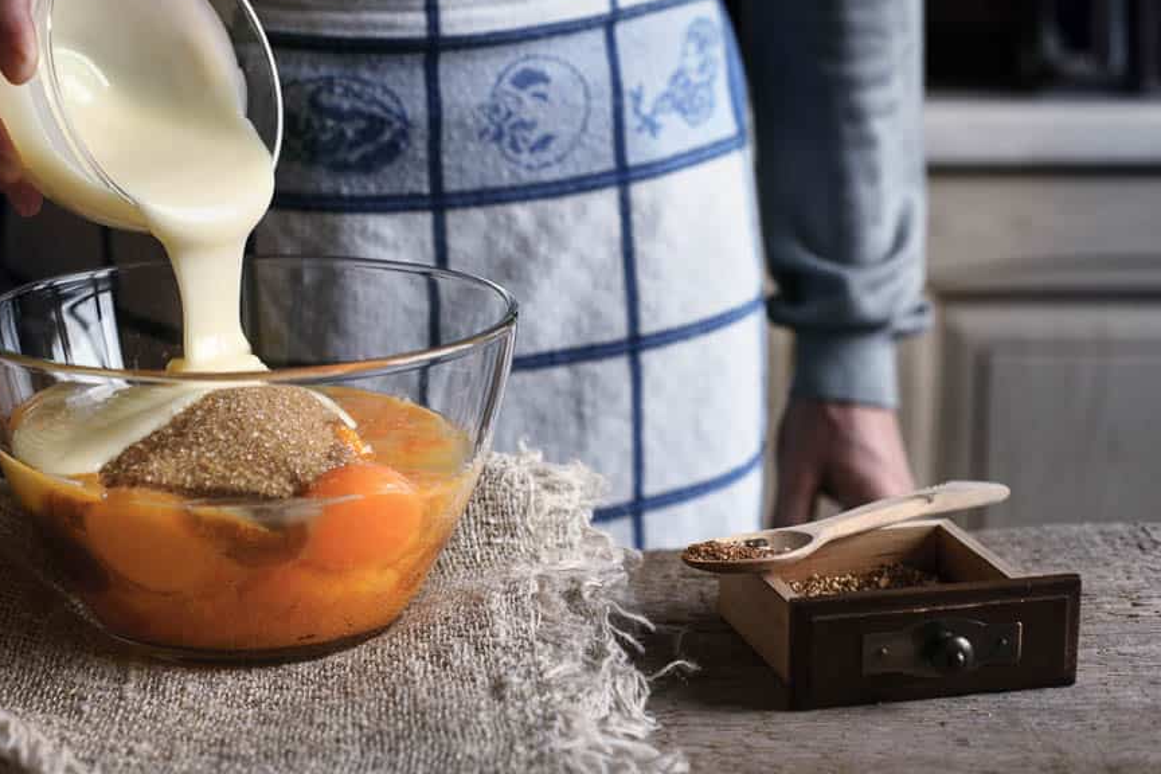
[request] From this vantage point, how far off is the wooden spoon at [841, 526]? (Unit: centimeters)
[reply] About 102.0 cm.
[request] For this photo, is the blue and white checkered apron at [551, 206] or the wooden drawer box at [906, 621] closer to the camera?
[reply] The wooden drawer box is closer to the camera.
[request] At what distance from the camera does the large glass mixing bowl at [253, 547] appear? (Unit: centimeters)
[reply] Depth: 96.8 cm.
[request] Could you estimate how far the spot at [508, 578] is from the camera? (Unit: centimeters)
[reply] Somewhere near 104.7 cm.
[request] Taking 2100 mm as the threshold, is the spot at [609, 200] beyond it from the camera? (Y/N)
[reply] N.
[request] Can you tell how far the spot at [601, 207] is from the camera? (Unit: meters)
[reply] Depth: 1.368 m.
